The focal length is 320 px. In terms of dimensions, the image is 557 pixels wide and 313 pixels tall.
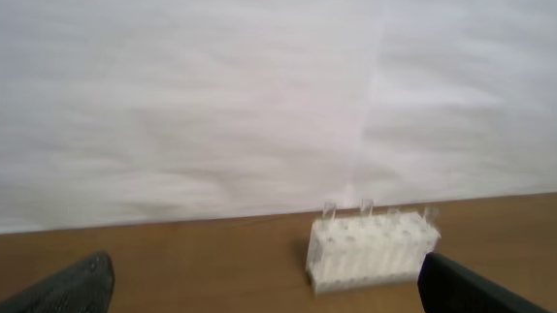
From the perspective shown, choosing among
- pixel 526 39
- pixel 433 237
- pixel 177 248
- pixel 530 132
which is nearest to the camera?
pixel 433 237

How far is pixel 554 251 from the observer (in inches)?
23.30

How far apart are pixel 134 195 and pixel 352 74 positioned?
0.424m

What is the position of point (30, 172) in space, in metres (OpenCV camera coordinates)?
(-0.395, 0.026, 0.478)

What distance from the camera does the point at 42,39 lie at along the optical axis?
404 mm

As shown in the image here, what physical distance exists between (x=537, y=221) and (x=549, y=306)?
9.88 inches

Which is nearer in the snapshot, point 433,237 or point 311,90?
point 433,237

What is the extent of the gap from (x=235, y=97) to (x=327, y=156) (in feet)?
0.670

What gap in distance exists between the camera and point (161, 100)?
47.2cm

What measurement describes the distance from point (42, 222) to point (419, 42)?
0.707 meters

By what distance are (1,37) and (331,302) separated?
575 mm

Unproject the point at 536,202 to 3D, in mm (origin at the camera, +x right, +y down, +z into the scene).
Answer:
(585, 104, 737)

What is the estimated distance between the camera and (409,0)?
49.0cm

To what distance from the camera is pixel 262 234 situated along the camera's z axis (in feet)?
1.865

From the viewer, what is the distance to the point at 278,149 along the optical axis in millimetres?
554

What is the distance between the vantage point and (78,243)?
51.0 cm

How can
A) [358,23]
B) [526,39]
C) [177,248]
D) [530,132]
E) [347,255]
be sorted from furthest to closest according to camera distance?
[530,132] > [526,39] > [177,248] > [358,23] > [347,255]

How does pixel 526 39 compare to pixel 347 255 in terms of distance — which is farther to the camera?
pixel 526 39

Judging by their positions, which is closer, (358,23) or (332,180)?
(358,23)

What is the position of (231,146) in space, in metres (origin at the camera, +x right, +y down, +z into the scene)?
(-0.080, -0.016, 0.532)

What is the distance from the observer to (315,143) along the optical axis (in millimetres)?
566

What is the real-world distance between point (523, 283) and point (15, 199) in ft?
2.730

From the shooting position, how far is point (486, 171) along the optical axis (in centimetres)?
69.8
